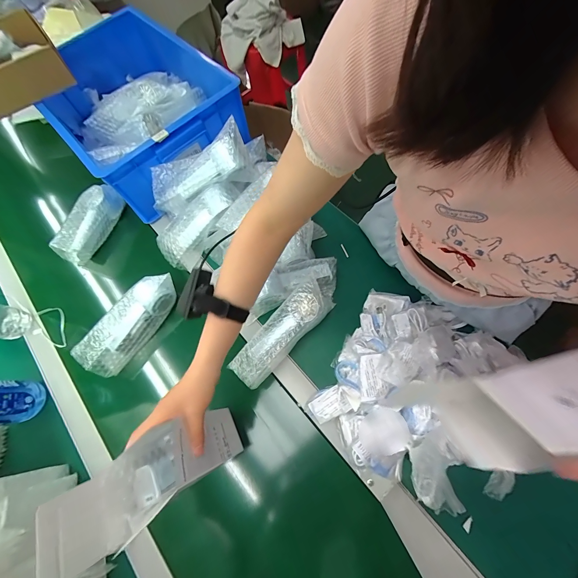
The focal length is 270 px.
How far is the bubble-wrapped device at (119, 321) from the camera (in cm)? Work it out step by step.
Edges: (171, 277), (84, 369)
Physical size ≈ 24.4 cm
Size in pixels = √((171 - 84)² + (369 - 277)²) = 127 px
Distance from the camera = focal length · physical size / size in pixels = 270 · 24.4 / 127 = 51.9 cm
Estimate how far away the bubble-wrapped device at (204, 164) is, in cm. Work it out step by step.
Edges: (154, 198), (242, 139)
Physical size ≈ 21.3 cm
Size in pixels = √((242 - 154)² + (198 - 139)²) = 106 px
Distance from the camera = focal length · physical size / size in pixels = 270 · 21.3 / 106 = 54.3 cm
